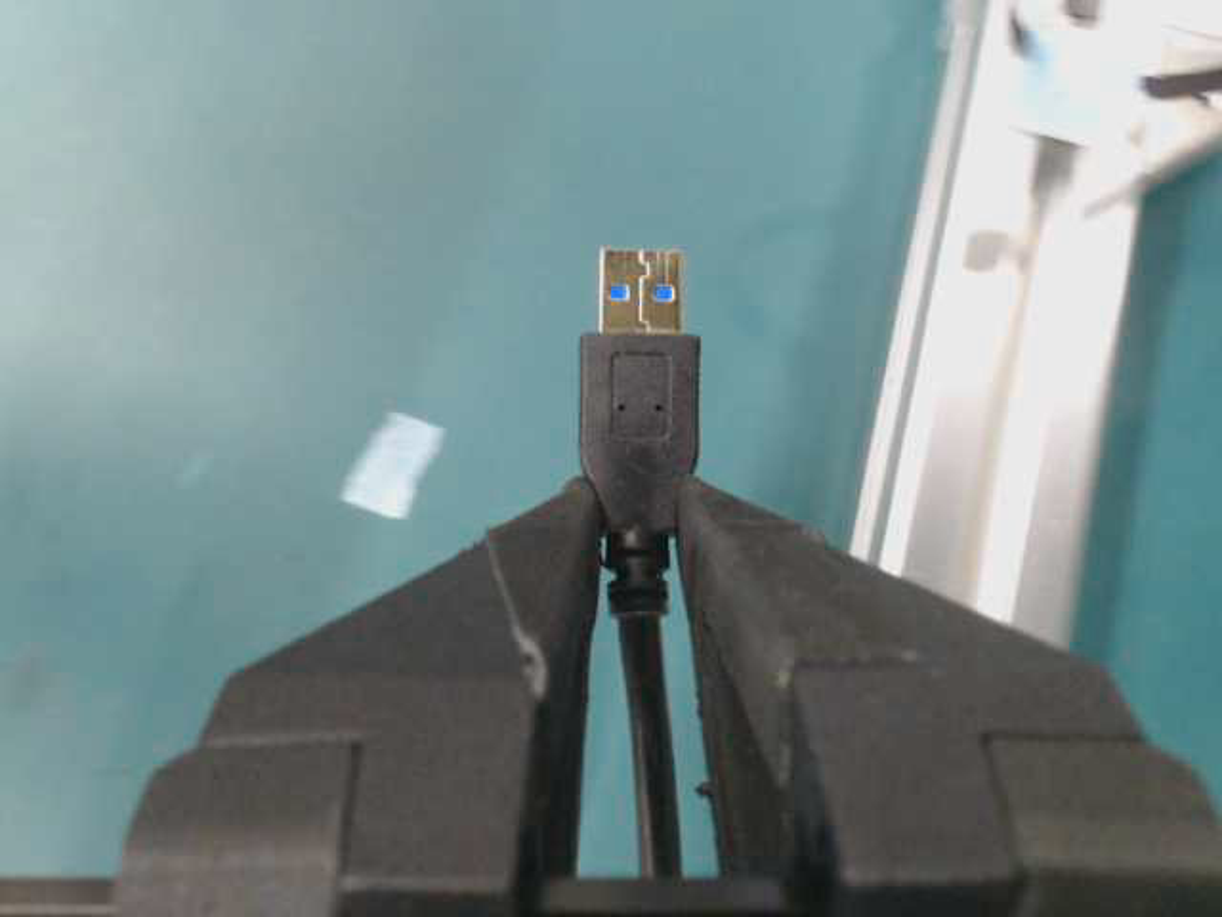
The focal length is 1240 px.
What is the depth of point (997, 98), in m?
0.198
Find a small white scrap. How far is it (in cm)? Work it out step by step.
Position in the image: (379, 486)
Opposite edges: (369, 511), (415, 419)
Size in the image = √((415 - 369)² + (511 - 419)²) = 103 px
Physical size ≈ 1.8 cm
Distance = focal length · physical size / size in the image = 1240 · 1.8 / 103 = 21.7 cm
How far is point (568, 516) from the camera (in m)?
0.135
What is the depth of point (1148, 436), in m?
0.220
